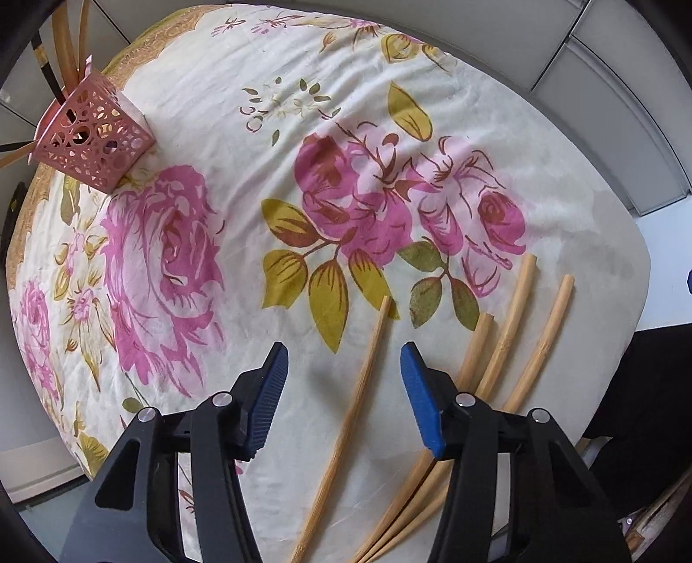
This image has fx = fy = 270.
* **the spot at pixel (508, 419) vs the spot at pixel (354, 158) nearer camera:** the spot at pixel (508, 419)
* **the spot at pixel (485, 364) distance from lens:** 125 millimetres
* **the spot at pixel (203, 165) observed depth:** 152 millimetres
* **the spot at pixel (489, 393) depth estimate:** 122 millimetres
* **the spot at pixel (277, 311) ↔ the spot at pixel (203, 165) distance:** 115 millimetres
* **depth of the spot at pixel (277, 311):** 138 millimetres
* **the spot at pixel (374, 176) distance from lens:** 138 millimetres
